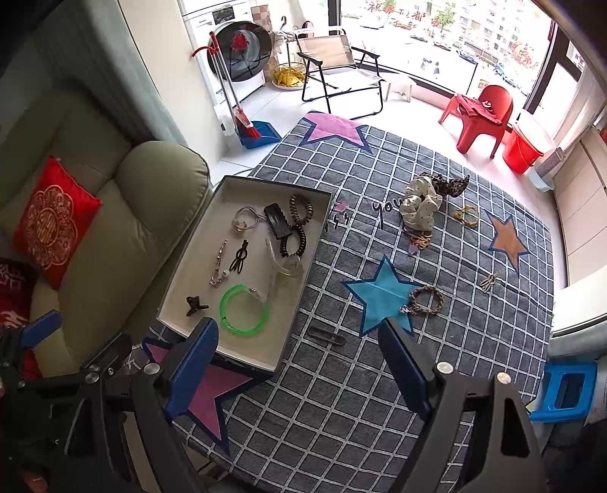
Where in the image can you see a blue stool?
[565,387]

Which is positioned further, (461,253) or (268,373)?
(461,253)

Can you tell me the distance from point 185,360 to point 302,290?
243 mm

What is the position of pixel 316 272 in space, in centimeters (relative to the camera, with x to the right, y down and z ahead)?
(2.9, 2.2, 36.2)

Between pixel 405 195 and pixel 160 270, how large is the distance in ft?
2.28

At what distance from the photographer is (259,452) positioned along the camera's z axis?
257 mm

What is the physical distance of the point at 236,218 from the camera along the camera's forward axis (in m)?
0.41

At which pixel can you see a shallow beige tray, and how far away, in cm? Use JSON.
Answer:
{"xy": [190, 266], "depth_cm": 37.5}

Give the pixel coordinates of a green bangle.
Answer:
(245, 309)

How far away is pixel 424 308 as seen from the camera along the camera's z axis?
1.065 feet

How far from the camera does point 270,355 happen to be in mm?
316

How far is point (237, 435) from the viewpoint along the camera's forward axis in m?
0.27

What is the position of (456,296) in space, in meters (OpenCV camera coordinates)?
(0.272, 0.065, 0.326)

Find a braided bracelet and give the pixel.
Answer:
[427,300]

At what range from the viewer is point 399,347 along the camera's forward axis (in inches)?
3.59

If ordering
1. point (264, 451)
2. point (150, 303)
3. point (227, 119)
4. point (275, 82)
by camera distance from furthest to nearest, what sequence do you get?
point (275, 82) > point (227, 119) > point (150, 303) > point (264, 451)

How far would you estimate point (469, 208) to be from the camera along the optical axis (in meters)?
0.38

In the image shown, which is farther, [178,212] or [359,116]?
[359,116]

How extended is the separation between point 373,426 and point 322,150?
1.729 ft

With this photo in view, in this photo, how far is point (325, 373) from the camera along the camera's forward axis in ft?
0.99

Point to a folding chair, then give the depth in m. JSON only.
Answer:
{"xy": [338, 72], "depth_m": 1.187}

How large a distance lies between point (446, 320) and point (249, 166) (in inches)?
47.82

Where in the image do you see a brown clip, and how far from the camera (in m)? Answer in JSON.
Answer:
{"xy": [326, 336], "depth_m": 0.324}
